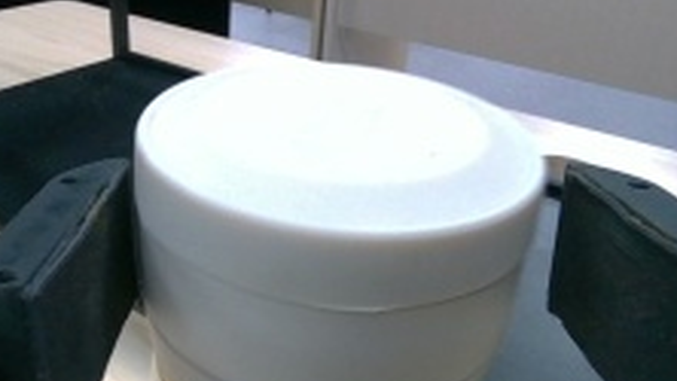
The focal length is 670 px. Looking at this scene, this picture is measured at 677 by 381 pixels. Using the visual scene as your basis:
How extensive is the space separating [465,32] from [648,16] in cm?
37.0

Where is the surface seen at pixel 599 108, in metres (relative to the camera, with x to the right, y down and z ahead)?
(0.701, -0.225, 1.850)

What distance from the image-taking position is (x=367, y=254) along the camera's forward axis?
2.68 inches

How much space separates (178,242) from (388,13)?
63.37 inches

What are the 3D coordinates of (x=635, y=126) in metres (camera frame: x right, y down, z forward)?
(0.787, -0.173, 1.830)

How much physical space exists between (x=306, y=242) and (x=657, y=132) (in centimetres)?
194.4

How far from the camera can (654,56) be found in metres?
1.351

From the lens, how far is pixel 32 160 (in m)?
0.329

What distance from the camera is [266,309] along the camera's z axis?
72 millimetres

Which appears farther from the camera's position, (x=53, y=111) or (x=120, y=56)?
(x=120, y=56)

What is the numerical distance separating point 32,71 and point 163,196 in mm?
443

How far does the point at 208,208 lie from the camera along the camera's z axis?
71mm

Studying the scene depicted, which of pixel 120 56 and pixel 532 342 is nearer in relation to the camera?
pixel 532 342

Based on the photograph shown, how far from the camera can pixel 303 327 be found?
71 millimetres

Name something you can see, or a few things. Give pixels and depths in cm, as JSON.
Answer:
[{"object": "white-capped jar", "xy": [330, 251], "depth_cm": 6.8}]

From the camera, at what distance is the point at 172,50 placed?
1.666ft

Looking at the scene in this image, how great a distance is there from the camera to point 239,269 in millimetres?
71

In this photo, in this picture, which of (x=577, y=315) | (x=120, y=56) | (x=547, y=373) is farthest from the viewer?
(x=120, y=56)
